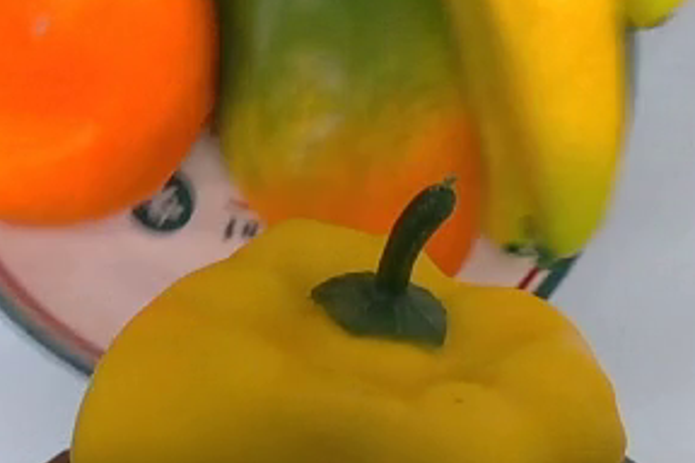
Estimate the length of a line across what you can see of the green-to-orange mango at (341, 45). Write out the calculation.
Actual span ≈ 5.5 cm
Edge pixels: (223, 65), (450, 28)
Span in the image = √((450 − 223)² + (65 − 28)²) = 230 px
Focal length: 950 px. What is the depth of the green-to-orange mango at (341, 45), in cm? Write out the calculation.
Depth = focal length × actual span / span in the image = 950 × 5.5 / 230 = 22.7 cm
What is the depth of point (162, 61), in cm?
20.6
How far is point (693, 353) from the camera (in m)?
0.314
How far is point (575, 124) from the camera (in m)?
0.226
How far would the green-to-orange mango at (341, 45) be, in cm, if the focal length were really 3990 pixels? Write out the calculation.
Depth = focal length × actual span / span in the image = 3990 × 5.5 / 230 = 95.4 cm
